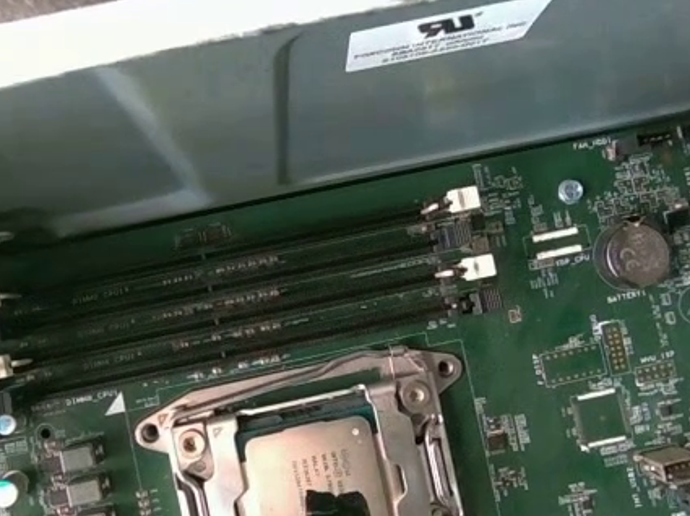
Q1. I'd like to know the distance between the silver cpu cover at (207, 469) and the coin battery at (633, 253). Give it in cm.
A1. 14.9cm

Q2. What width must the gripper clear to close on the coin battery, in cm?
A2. 2.3cm

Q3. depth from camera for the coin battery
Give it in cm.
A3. 20.0cm

